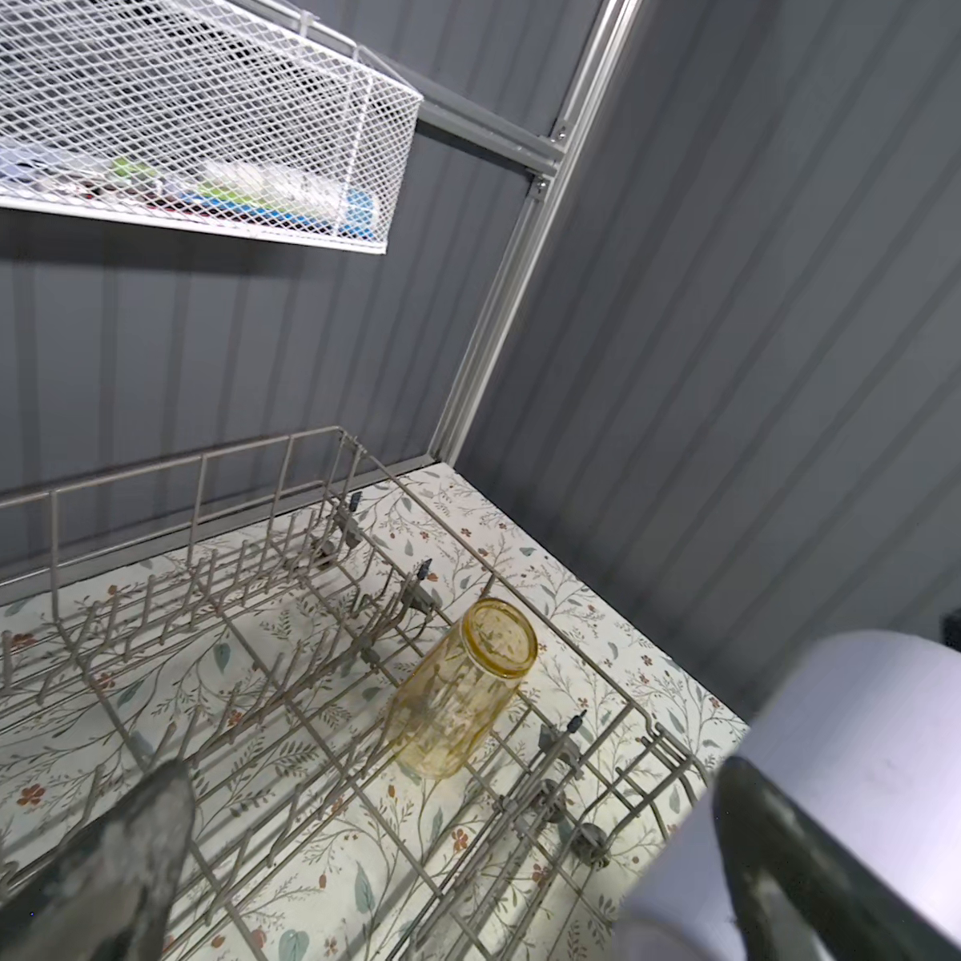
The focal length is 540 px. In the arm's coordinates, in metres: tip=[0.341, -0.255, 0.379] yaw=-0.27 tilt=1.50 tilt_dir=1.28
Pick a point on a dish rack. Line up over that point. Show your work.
Dish rack: pixel (139, 111)
Going straight down, the gripper lands: below the image
Offset right in the image: about -0.182 m
Offset up in the image: about 0.267 m
Image right, in the arm's axes = (cos(yaw), sin(yaw)) = (cos(-0.27), sin(-0.27)) = (0.964, -0.267)
Image up, in the arm's axes = (-sin(yaw), cos(yaw)) = (0.267, 0.964)
Move = offset right * image right + offset up * image up = -0.182 * (0.964, -0.267) + 0.267 * (0.267, 0.964) = (-0.104, 0.306) m
Target = tip + move = (0.341, -0.255) + (-0.104, 0.306) = (0.237, 0.051) m
Distance to move = sqrt((-0.104)^2 + 0.306^2) = 0.323 m
Lined up already (within 0.02 m)? 0.323 >= 0.02, so no
